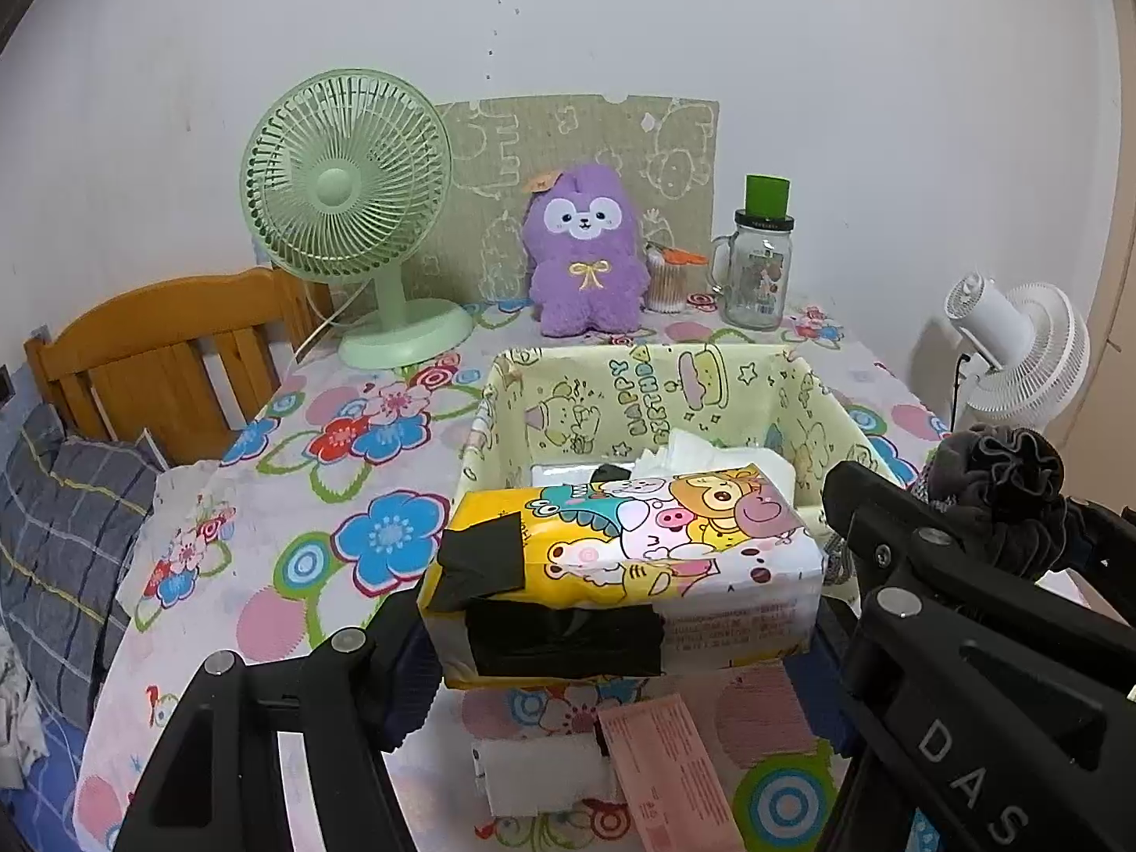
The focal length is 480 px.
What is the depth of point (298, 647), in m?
0.21
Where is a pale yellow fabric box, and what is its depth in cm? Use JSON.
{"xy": [655, 389], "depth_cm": 30.8}
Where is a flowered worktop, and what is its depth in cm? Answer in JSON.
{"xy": [297, 498], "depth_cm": 31.3}
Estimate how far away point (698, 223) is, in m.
0.62
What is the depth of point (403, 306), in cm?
52.3
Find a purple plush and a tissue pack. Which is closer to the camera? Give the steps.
Purple plush: pixel (582, 248), depth ≈ 51.4 cm
Tissue pack: pixel (634, 560), depth ≈ 8.4 cm
Compare the depths: 8.4 < 51.4
Closer to the camera: tissue pack
